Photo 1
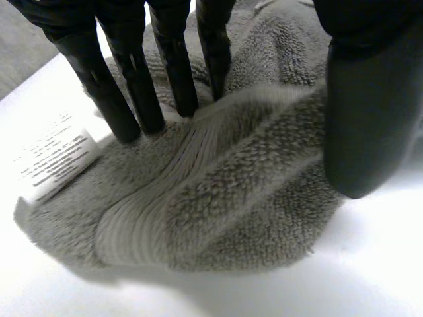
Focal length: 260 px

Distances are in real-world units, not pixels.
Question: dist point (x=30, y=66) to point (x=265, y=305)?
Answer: Approximately 66.4 cm.

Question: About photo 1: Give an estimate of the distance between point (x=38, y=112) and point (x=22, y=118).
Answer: Straight line: 3.3 cm.

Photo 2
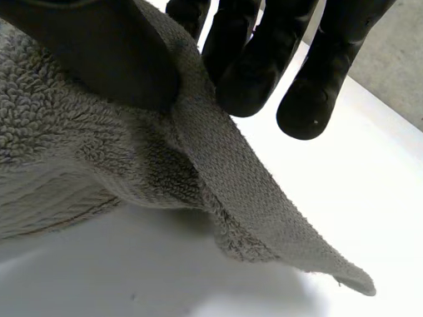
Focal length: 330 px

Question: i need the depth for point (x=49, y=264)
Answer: It's roughly 13.2 cm from the lens.

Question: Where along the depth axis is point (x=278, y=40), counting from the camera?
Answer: Close to 11.5 cm.

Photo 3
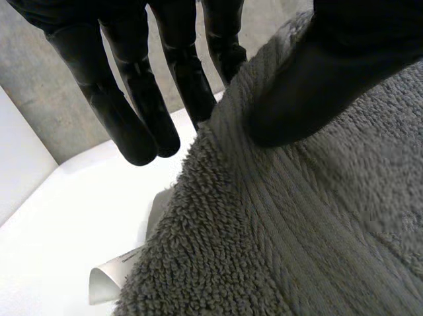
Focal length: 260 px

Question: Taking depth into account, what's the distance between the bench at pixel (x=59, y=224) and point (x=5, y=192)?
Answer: It's about 17.2 cm.

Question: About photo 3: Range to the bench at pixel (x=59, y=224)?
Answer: I'd say 29.7 cm.

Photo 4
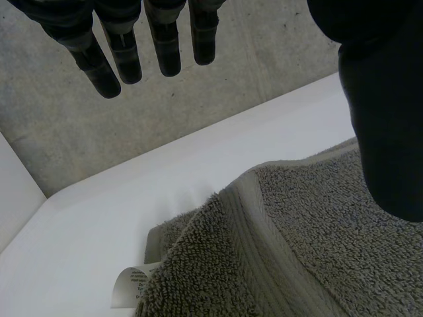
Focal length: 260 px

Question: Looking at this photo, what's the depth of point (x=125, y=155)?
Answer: Its depth is about 60.8 cm.

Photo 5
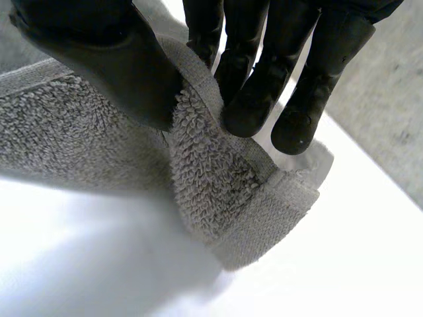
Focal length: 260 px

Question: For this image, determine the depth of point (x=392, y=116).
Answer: Approximately 51.3 cm.

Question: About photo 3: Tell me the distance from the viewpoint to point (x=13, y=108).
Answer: It's 50.0 cm away.

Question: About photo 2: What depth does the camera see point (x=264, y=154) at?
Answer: I'd say 27.4 cm.

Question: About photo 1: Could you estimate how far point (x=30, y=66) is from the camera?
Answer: 56.8 cm or so.

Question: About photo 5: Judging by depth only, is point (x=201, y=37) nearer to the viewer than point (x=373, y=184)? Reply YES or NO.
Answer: YES.

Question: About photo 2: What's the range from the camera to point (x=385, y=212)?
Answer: Roughly 29.7 cm.

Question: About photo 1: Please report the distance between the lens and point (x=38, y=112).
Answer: Somewhere near 41.8 cm.

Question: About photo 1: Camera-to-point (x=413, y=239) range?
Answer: The camera is 17.4 cm from point (x=413, y=239).

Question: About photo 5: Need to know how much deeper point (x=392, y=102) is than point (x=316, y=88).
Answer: 39.8 cm.

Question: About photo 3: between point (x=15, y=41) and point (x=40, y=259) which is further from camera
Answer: Point (x=15, y=41) is further.

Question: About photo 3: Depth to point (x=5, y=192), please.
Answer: 39.2 cm or so.

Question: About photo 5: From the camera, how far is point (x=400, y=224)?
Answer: 39.0 cm from the camera.

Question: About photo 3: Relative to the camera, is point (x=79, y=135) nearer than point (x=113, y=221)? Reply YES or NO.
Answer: NO.

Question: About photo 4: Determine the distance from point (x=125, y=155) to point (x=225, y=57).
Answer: Somewhere around 32.6 cm.

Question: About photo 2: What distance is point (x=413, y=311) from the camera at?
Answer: Maybe 21.8 cm.

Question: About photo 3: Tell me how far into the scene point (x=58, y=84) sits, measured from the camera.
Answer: Roughly 51.7 cm from the viewpoint.

